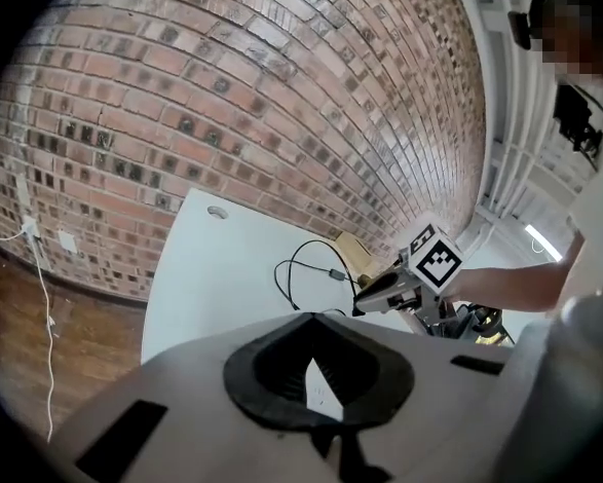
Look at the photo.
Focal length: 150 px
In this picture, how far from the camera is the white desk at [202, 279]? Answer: about 232 mm
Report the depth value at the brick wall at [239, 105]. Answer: about 309 mm
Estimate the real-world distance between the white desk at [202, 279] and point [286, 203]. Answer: about 408 mm
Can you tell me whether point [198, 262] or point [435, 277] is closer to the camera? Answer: point [435, 277]
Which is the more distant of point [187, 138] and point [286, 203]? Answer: point [286, 203]
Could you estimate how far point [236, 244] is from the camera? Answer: about 352 mm
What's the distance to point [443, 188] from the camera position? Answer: about 927 mm
